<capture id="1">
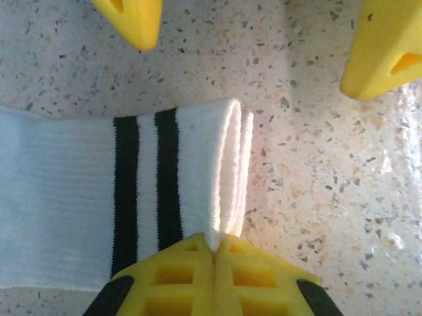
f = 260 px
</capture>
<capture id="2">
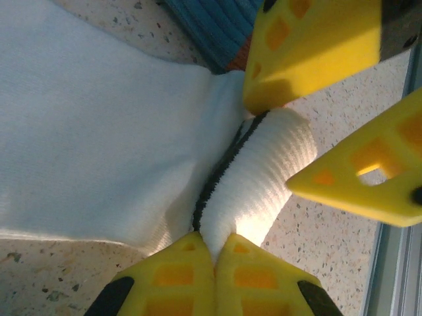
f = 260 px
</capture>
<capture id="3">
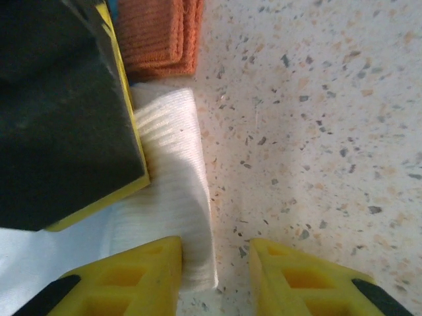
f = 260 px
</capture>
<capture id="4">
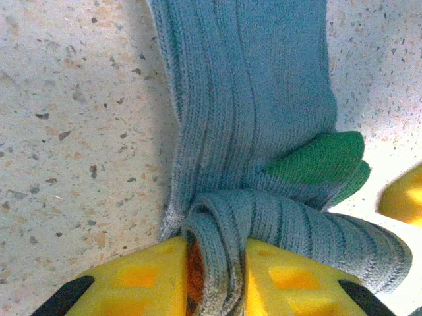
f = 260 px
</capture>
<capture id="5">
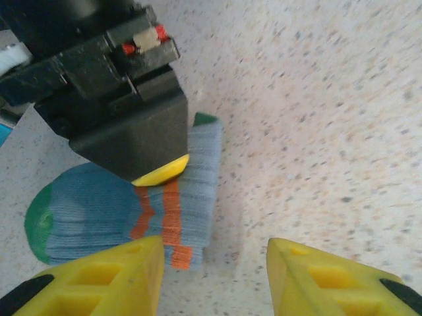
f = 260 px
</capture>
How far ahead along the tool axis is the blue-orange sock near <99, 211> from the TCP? 9.2 cm
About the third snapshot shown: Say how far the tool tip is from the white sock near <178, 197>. 2.5 cm
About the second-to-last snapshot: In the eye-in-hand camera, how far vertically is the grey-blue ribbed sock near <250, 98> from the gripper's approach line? 4.9 cm up
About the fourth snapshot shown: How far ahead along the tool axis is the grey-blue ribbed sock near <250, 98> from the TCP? 2.8 cm
